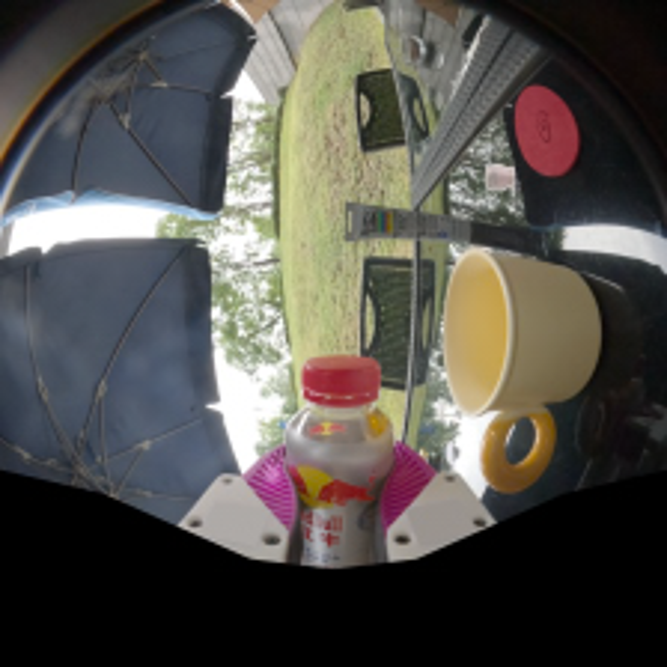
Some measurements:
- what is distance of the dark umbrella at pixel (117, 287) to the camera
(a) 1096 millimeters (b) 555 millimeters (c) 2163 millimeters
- (a) 1096 millimeters
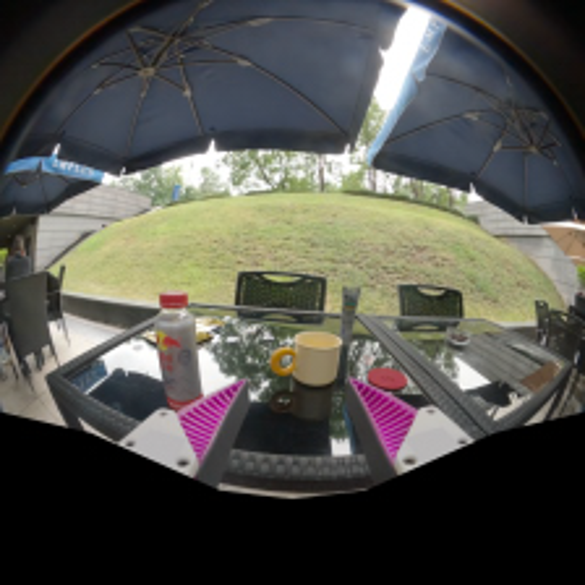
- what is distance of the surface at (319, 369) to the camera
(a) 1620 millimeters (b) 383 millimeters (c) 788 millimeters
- (b) 383 millimeters
